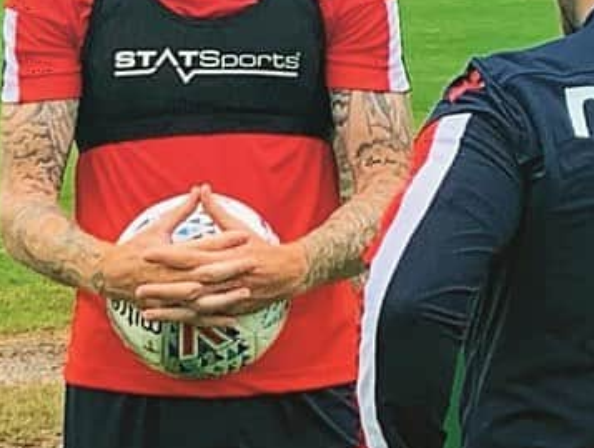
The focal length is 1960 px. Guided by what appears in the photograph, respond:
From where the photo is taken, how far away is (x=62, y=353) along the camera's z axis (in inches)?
371

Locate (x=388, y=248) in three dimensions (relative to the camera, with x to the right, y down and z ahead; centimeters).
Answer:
(12, 3, 261)

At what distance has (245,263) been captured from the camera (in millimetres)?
3677

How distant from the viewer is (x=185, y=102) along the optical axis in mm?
3946

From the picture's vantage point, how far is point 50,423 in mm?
8012

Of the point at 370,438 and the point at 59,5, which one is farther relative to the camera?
the point at 59,5

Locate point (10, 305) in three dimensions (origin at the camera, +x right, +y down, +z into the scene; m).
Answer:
(-1.52, 0.43, 10.47)

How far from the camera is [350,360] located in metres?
4.09

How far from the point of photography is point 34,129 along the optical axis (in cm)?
397

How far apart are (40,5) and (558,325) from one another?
1.66 meters

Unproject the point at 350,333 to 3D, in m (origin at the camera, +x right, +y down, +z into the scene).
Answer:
(0.11, 0.23, 4.10)

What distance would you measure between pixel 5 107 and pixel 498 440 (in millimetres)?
1639

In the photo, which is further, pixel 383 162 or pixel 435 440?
pixel 383 162

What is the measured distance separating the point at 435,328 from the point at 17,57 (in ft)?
5.41

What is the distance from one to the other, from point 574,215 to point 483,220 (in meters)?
0.13

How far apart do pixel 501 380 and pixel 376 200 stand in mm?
1276

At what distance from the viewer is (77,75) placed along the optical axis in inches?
157

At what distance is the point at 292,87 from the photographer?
398cm

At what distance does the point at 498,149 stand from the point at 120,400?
163 centimetres

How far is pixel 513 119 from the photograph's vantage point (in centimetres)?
256

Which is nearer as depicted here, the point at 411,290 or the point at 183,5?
the point at 411,290
